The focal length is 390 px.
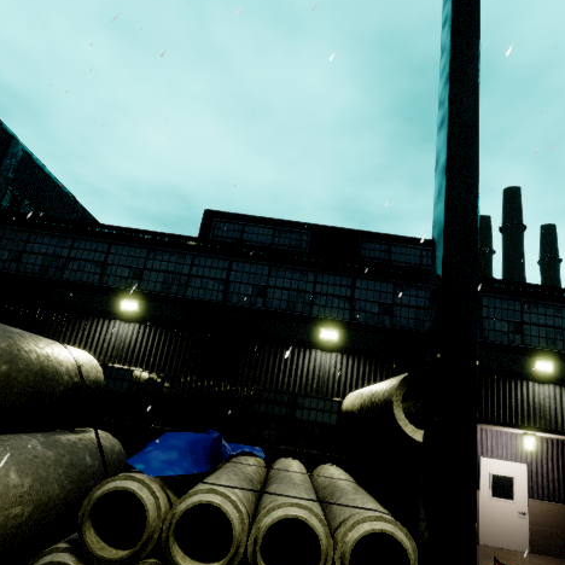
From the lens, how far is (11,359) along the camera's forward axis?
20.3 ft

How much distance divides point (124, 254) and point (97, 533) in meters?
8.89

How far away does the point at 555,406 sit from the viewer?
10.6 metres

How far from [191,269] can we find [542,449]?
1256cm

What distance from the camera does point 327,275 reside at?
39.5 feet

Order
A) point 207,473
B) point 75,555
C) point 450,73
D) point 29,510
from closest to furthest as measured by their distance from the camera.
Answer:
1. point 450,73
2. point 75,555
3. point 29,510
4. point 207,473

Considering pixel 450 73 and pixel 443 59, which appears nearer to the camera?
pixel 450 73

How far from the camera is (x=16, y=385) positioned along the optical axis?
6214mm

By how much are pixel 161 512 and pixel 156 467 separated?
0.59 metres

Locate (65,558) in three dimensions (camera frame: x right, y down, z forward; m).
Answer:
(-2.64, 3.37, 4.58)

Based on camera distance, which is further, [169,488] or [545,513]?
[545,513]

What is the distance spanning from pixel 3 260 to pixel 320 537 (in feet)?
41.3

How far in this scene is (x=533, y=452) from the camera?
12.0 m

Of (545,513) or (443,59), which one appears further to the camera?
(545,513)

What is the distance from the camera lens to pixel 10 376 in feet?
20.0

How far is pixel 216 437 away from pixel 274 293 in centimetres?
580

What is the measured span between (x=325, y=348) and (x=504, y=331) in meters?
5.41

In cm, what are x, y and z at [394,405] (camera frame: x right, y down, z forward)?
(164, 182, 557)

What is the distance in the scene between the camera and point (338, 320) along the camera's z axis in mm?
11411

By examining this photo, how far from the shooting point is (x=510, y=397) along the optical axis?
1063 centimetres

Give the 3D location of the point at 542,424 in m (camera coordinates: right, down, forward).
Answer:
(7.19, 3.95, 10.39)

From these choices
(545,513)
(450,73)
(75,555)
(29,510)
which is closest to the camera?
(450,73)

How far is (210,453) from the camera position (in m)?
6.34
